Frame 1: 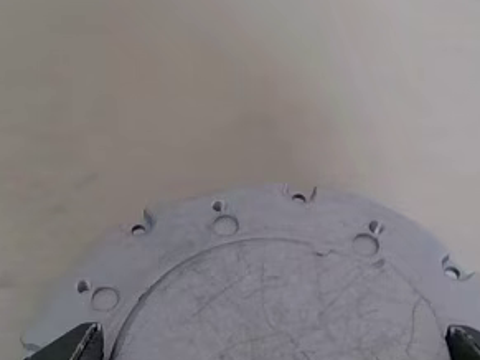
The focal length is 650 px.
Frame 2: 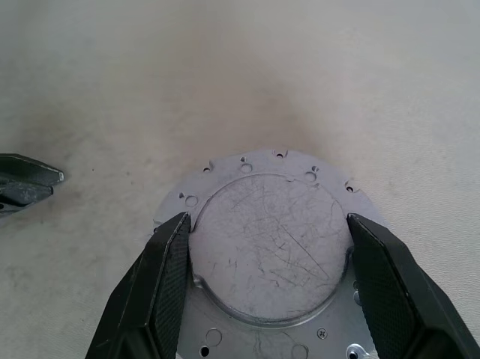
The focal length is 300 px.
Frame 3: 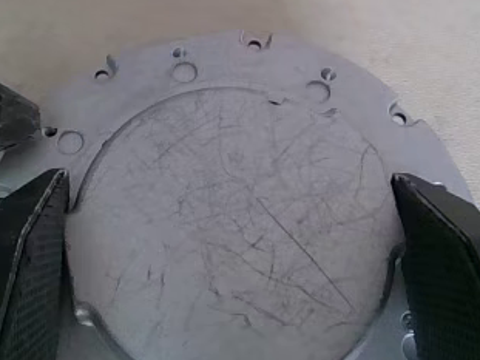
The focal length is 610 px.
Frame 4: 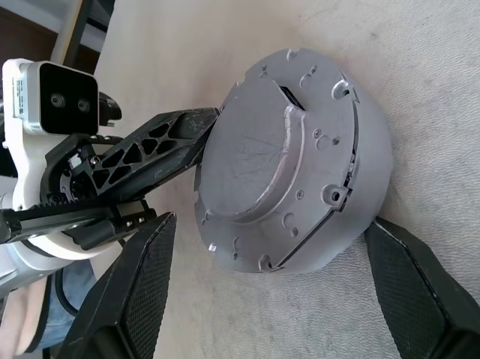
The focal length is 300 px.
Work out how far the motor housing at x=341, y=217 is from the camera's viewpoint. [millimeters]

Approx. 84 mm

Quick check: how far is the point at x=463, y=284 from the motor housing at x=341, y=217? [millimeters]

Approx. 39 mm

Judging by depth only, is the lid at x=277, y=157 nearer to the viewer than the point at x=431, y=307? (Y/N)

N

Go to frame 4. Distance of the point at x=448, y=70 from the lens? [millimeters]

Approx. 93 mm

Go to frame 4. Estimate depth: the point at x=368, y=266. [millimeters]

Approx. 100 mm

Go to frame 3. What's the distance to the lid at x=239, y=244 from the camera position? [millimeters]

Approx. 99 mm

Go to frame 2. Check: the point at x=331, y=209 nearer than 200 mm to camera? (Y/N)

Y

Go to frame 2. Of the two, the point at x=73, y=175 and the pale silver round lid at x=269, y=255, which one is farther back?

The point at x=73, y=175

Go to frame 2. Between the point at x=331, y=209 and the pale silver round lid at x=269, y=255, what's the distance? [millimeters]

Approx. 27 mm

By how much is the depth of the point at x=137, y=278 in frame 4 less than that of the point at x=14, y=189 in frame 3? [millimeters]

32 mm

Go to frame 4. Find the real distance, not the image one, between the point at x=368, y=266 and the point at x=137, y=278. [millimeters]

Approx. 75 mm

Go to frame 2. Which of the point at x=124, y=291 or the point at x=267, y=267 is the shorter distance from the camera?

The point at x=124, y=291

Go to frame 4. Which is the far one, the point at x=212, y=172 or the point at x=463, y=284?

The point at x=212, y=172

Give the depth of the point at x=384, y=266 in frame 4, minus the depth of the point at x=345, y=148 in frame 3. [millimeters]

-24 mm

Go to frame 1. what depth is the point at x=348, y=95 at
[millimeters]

Approx. 191 mm

